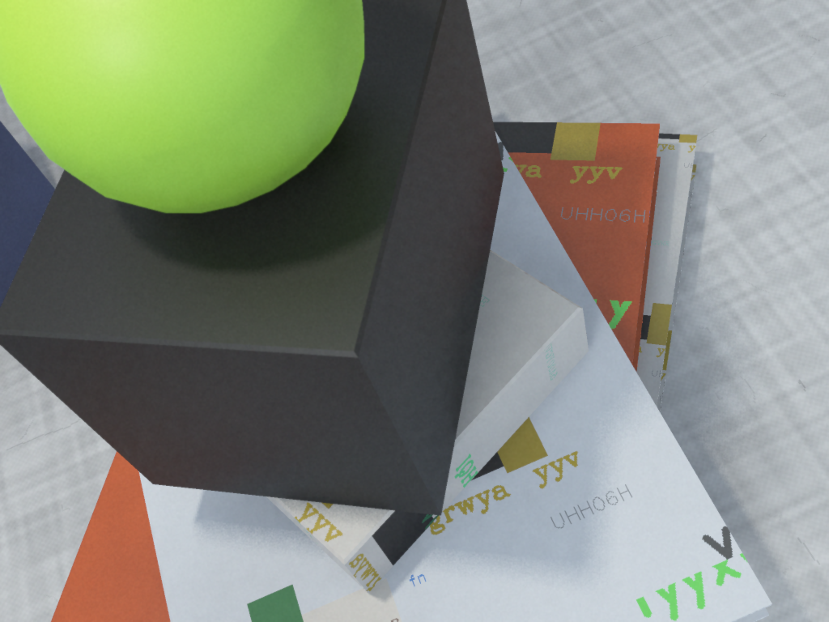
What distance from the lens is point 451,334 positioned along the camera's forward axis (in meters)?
0.246

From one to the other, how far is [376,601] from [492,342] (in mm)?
75

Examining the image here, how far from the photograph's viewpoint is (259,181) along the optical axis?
181 millimetres

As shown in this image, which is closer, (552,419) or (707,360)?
(552,419)

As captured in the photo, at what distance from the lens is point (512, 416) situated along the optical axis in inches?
10.77

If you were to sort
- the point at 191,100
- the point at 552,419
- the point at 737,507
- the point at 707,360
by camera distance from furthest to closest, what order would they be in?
the point at 707,360 → the point at 737,507 → the point at 552,419 → the point at 191,100

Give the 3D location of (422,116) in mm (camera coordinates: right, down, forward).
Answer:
(2, -41, 213)

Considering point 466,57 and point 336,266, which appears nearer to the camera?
point 336,266

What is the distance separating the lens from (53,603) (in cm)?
33.4

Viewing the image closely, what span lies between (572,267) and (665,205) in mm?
60

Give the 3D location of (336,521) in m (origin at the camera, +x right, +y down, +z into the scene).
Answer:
(-0.020, 0.052, 0.251)

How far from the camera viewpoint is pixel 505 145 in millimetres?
352

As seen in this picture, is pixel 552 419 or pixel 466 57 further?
pixel 552 419

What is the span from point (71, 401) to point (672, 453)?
153mm

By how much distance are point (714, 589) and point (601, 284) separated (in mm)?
102

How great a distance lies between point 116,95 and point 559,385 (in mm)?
163

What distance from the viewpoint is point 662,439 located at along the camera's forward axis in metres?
0.271

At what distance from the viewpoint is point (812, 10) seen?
0.402 metres

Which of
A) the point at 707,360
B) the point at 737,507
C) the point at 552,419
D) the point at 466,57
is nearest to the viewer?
the point at 466,57

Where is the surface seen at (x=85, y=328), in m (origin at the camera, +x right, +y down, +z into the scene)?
(-0.065, 0.003, 0.197)

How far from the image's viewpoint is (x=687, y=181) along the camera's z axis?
34.9 centimetres

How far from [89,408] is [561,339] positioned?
12.2cm

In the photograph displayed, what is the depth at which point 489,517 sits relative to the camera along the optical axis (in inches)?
10.60
